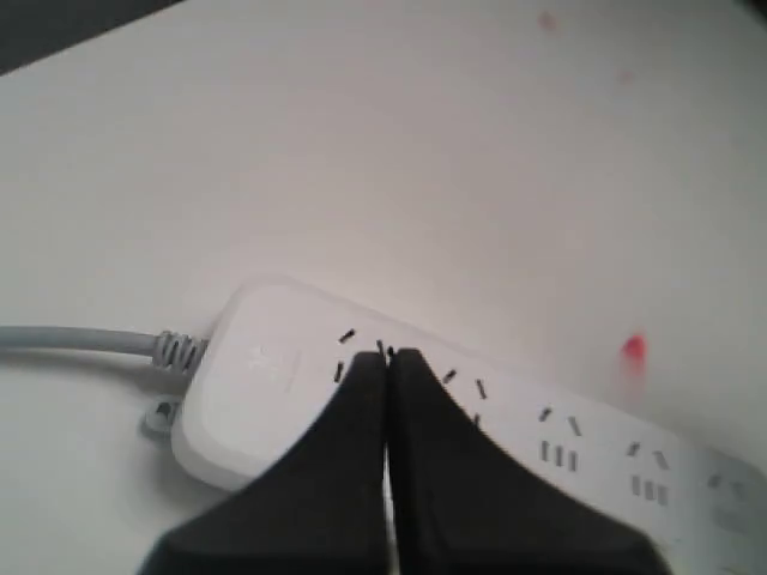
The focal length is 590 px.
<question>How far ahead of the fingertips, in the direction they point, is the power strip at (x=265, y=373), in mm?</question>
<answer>82</answer>
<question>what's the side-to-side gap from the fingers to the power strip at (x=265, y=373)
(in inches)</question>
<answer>left: 1.7</answer>
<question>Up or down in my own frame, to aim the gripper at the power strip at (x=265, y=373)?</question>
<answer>down</answer>
